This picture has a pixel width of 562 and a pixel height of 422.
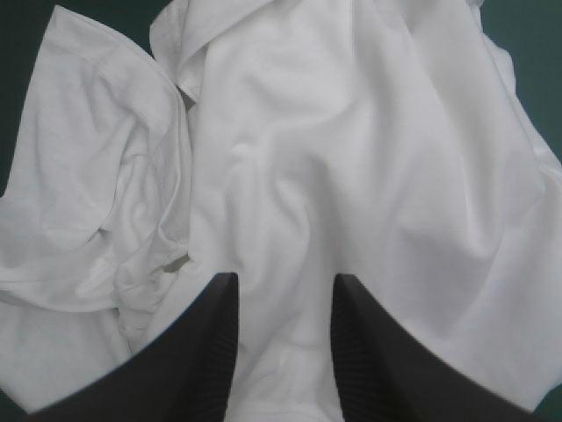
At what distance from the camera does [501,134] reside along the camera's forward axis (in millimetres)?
204

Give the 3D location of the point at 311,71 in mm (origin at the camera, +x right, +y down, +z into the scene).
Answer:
(15, -56, 204)

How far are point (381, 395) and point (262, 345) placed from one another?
0.492 feet

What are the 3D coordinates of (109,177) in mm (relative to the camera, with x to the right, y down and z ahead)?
(-94, -7, 241)

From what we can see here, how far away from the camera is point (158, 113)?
235 millimetres

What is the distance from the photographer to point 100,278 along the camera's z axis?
0.247 m

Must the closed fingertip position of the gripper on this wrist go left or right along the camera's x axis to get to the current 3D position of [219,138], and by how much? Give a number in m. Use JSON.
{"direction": "left", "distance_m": 0.031}

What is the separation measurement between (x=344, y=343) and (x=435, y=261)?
12.3cm

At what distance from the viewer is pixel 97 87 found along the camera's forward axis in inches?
9.45

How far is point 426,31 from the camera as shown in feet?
0.686

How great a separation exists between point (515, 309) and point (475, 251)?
0.035 metres

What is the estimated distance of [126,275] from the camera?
0.241 metres

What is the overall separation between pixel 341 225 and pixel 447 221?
50 millimetres

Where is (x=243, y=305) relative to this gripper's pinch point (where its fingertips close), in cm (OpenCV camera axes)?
(-1.8, 2.1, 8.0)

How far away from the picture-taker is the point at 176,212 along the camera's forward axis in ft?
0.768

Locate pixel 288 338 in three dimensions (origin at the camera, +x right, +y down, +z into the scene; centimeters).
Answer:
(0.4, 7.7, 22.8)

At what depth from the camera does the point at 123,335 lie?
0.801 feet

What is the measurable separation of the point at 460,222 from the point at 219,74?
0.137 metres

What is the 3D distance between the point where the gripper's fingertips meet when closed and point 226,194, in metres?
0.097

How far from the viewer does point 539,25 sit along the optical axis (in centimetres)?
20.2

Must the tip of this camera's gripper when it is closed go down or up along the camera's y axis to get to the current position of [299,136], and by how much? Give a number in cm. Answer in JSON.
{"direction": "up", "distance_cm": 5.8}
